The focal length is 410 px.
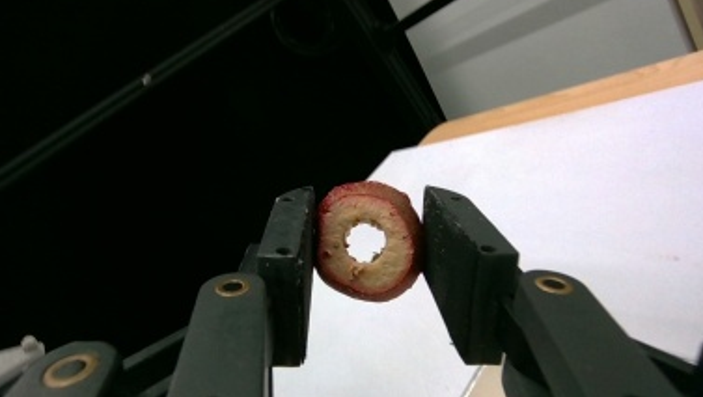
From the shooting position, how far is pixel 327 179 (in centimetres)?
146.8

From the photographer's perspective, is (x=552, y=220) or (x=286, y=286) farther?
(x=552, y=220)

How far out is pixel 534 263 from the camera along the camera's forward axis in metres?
0.256

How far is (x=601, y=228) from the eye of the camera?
0.246 metres

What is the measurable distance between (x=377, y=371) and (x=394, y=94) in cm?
135.2

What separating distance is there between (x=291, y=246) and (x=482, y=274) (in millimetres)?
35

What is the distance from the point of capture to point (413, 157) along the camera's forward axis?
543mm

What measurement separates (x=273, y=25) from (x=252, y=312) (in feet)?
4.789

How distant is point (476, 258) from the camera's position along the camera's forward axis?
0.073 m

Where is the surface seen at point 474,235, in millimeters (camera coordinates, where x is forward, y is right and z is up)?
(77, 23, -7)

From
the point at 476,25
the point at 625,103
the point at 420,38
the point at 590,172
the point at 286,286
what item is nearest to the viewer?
the point at 286,286

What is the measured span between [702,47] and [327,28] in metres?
1.149

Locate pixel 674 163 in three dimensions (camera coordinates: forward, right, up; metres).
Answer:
(0.252, 0.196, 0.022)

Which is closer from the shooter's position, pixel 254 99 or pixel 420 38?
pixel 254 99

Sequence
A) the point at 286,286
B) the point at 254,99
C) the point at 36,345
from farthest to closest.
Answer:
the point at 254,99 > the point at 36,345 > the point at 286,286

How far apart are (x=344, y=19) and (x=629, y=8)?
2.890 ft

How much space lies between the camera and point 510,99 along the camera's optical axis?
1626 mm

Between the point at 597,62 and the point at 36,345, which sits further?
the point at 597,62

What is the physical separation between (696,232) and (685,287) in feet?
0.120

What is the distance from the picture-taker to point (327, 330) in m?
0.336

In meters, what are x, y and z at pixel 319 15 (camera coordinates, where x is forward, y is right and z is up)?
(1.463, -0.116, 0.666)

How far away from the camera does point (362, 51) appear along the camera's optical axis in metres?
1.450

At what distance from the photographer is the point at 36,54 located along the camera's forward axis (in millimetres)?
982
